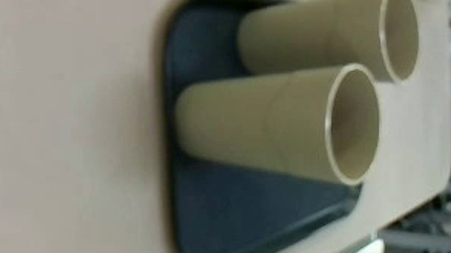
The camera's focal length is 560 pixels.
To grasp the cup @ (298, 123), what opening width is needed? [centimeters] 7.3 centimeters
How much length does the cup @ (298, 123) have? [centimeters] 16.5 centimeters
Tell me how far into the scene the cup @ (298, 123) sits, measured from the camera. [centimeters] 37.9 centimeters
